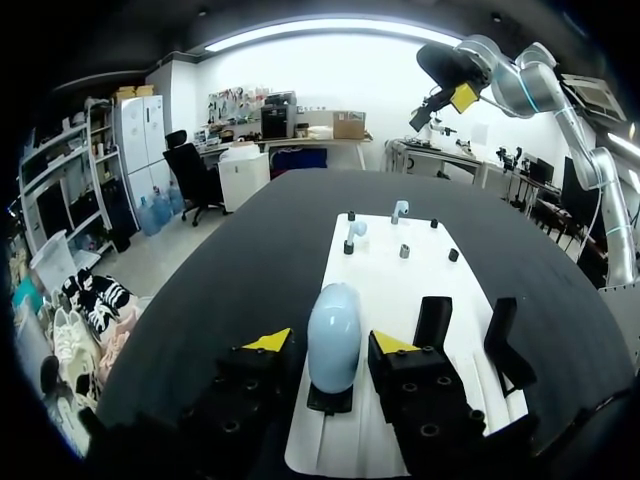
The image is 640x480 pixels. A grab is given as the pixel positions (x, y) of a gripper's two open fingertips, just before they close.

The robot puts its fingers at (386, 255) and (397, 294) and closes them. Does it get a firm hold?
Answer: No

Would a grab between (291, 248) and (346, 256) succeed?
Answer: No

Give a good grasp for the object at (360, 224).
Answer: [[327, 243], [381, 248]]

